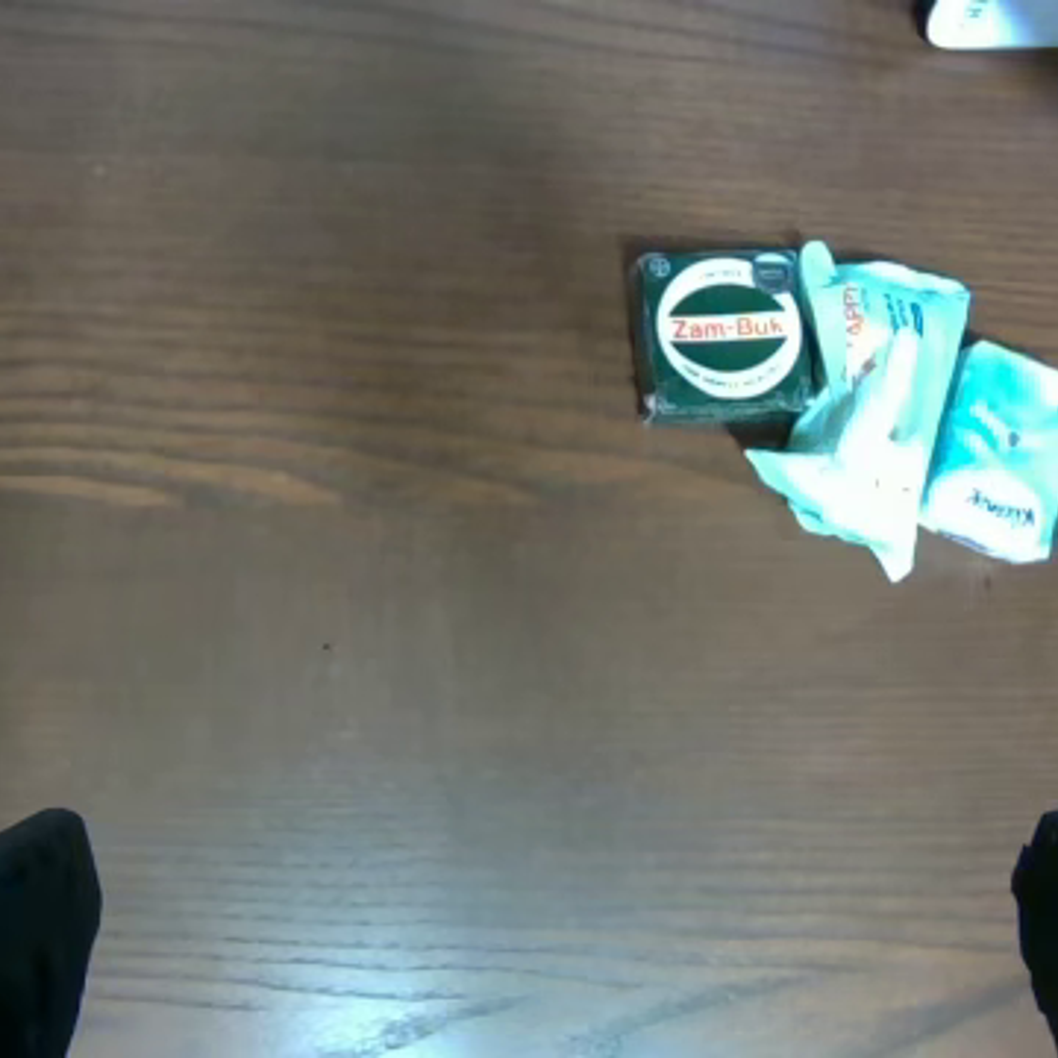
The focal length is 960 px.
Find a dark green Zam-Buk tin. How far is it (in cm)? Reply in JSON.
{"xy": [727, 365], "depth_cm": 36.0}
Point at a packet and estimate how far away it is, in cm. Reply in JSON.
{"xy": [1021, 401], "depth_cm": 36.4}
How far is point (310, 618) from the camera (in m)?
0.355
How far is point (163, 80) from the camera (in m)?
0.383
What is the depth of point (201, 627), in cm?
35.0
